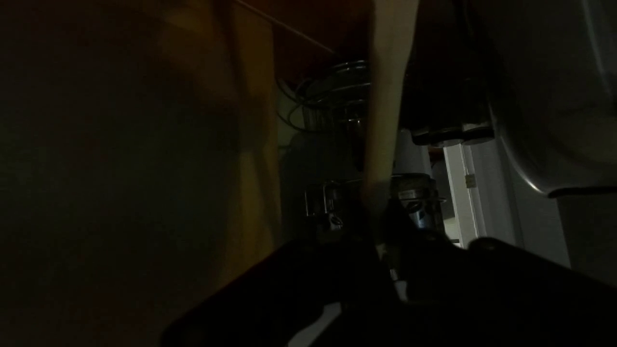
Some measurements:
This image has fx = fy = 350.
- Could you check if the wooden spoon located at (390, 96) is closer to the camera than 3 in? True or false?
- False.
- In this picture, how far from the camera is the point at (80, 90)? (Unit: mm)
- Roughly 196 mm from the viewpoint.
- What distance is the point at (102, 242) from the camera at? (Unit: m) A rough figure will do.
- It's 0.19 m away.
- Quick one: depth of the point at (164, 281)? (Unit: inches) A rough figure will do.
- It's roughly 8 in from the lens.
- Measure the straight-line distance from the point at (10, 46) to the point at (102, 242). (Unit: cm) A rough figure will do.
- 11 cm or so.
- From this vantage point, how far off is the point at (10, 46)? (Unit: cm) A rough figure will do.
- Looks like 18 cm.
